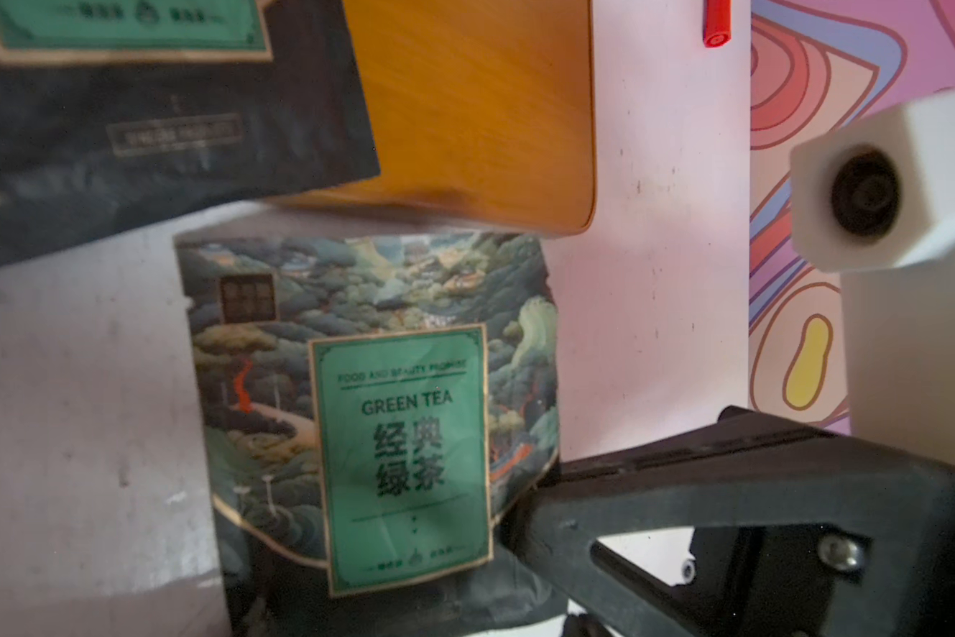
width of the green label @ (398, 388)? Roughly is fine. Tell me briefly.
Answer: I'd say 3 cm.
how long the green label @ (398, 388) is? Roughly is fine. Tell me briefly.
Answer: About 5 cm, I think.
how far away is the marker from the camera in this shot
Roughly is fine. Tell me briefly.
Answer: Maybe 33 cm.
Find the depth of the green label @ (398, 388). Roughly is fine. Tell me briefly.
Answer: About 10 cm.
